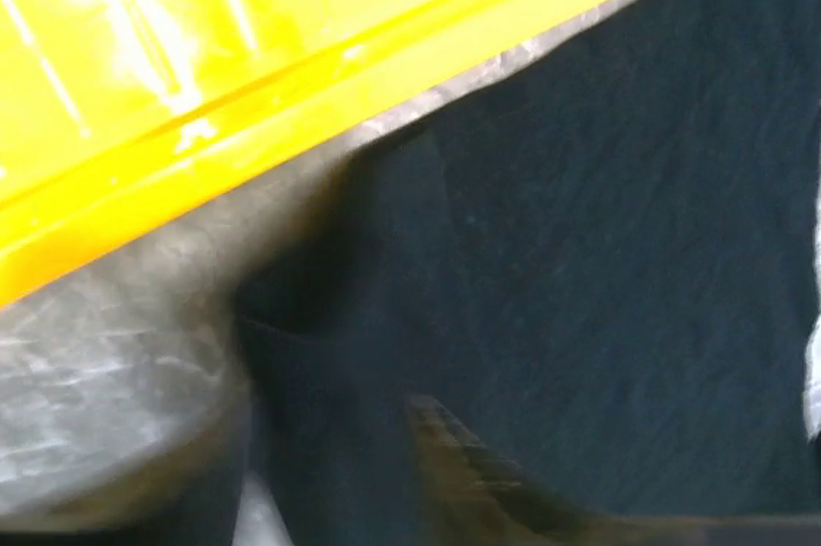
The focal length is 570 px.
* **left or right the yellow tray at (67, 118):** Left.
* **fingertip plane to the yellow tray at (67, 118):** 6.6 cm.
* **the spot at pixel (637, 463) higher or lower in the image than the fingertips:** Lower.
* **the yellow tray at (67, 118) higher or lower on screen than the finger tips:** Higher.
